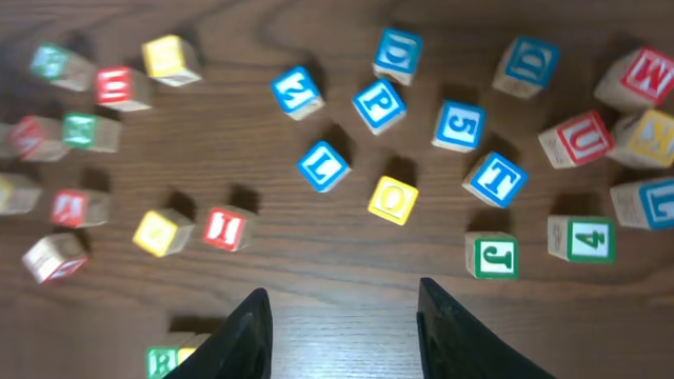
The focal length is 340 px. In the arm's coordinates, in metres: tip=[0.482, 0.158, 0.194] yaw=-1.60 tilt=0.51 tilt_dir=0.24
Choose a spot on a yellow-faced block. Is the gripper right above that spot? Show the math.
Yellow-faced block: pixel (155, 233)
Spot straight below the gripper: (369, 244)
Gap right in the picture ≈ -0.178 m
Gap up in the picture ≈ 0.009 m
Picture right, in the arm's axes = (cos(yaw), sin(yaw)) = (cos(-1.60), sin(-1.60)) = (-0.029, -1.000)
Picture up, in the arm's axes = (-sin(yaw), cos(yaw)) = (1.000, -0.029)
Move = gap right · picture right + gap up · picture up = -0.178 · (-0.029, -1.000) + 0.009 · (1.000, -0.029) = (0.014, 0.178) m
Goal = tip + move = (0.482, 0.158) + (0.014, 0.178) = (0.496, 0.336) m
Distance to move = √(0.014² + 0.178²) = 0.179 m
Lined up (within 0.02 m)? 0.179 ≥ 0.02, so no
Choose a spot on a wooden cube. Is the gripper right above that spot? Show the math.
Wooden cube: pixel (55, 258)
Spot straight below the gripper: (369, 244)
Gap right in the picture ≈ -0.277 m
Gap up in the picture ≈ -0.016 m
Picture right, in the arm's axes = (cos(yaw), sin(yaw)) = (cos(-1.60), sin(-1.60)) = (-0.029, -1.000)
Picture up, in the arm's axes = (-sin(yaw), cos(yaw)) = (1.000, -0.029)
Move = gap right · picture right + gap up · picture up = -0.277 · (-0.029, -1.000) + (-0.016) · (1.000, -0.029) = (-0.008, 0.277) m
Goal = tip + move = (0.482, 0.158) + (-0.008, 0.277) = (0.474, 0.435) m
Distance to move = √((-0.008)² + 0.277²) = 0.277 m
Lined up (within 0.02 m)? 0.277 ≥ 0.02, so no
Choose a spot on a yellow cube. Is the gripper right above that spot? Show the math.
Yellow cube: pixel (394, 196)
Spot straight below the gripper: (369, 244)
Gap right in the picture ≈ 0.020 m
Gap up in the picture ≈ 0.040 m
Picture right, in the arm's axes = (cos(yaw), sin(yaw)) = (cos(-1.60), sin(-1.60)) = (-0.029, -1.000)
Picture up, in the arm's axes = (-sin(yaw), cos(yaw)) = (1.000, -0.029)
Move = gap right · picture right + gap up · picture up = 0.020 · (-0.029, -1.000) + 0.040 · (1.000, -0.029) = (0.039, -0.021) m
Goal = tip + move = (0.482, 0.158) + (0.039, -0.021) = (0.521, 0.137) m
Distance to move = √(0.039² + (-0.021)²) = 0.044 m
Lined up (within 0.02 m)? 0.044 ≥ 0.02, so no
